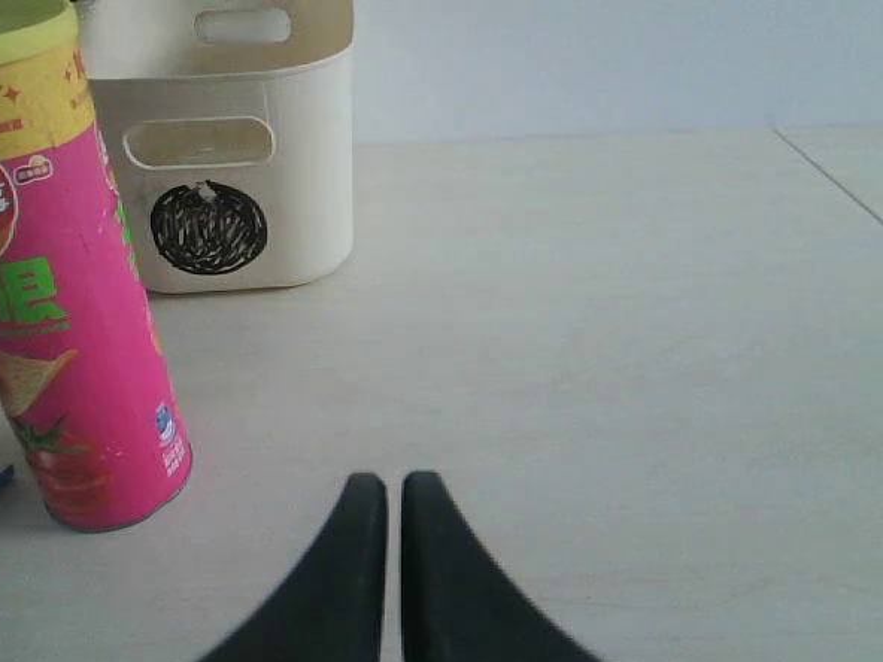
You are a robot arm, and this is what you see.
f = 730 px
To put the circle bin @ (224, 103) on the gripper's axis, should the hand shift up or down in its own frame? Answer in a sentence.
The gripper should go up.
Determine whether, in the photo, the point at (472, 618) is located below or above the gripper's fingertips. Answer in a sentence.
In the photo, the point at (472, 618) is below the gripper's fingertips.
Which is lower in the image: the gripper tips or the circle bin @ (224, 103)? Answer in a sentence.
In the image, the gripper tips appear lower than the circle bin @ (224, 103).
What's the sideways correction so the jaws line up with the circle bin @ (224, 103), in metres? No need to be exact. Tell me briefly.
0.09 m to the left, more or less.
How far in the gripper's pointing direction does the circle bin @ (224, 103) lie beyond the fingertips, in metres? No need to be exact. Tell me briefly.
Roughly 0.30 m.
